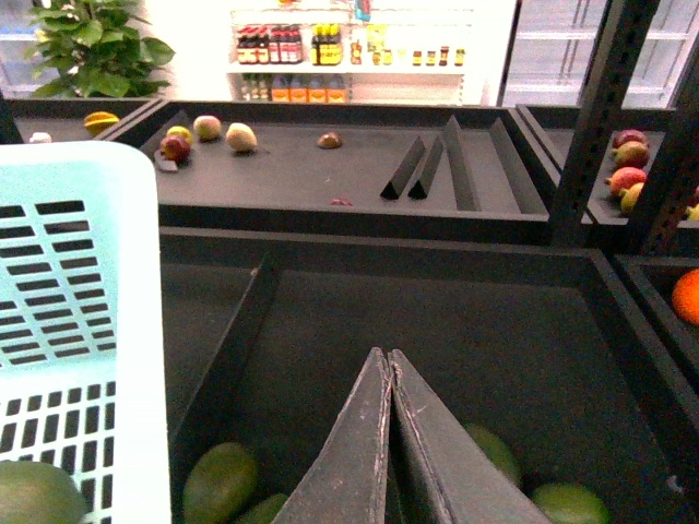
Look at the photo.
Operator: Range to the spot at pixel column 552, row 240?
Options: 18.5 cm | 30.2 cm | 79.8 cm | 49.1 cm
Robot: 79.8 cm
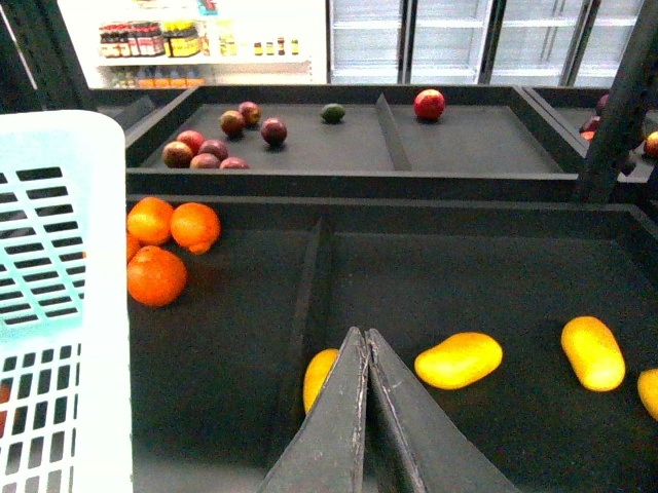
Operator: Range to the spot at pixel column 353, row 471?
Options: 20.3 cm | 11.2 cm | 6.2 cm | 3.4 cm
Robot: 6.2 cm
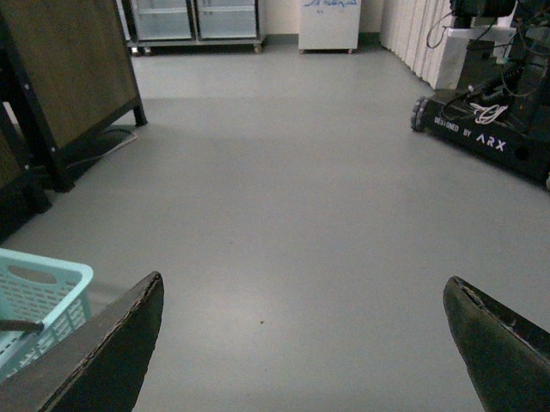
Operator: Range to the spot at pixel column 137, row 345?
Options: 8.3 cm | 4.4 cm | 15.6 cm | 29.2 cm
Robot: 8.3 cm
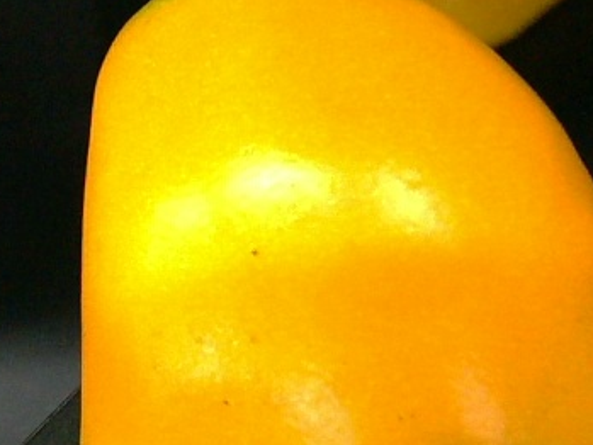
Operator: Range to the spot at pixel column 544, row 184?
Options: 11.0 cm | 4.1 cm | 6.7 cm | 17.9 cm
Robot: 6.7 cm
